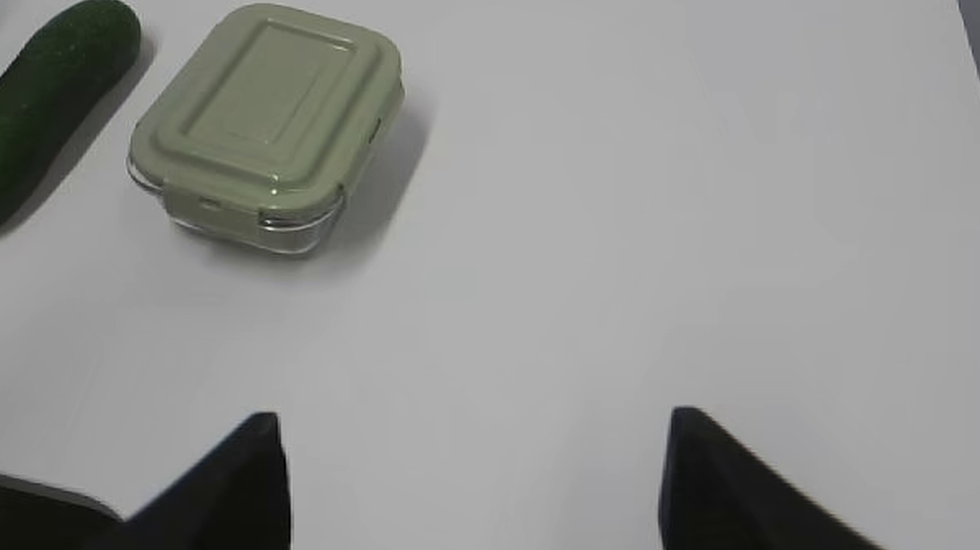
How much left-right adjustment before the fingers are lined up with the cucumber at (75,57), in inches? Left: 8.2 in.
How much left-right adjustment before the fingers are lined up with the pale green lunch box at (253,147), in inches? Left: 3.9 in.
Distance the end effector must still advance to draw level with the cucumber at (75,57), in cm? 35.7 cm.
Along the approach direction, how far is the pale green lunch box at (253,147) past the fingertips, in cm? 27.7 cm.
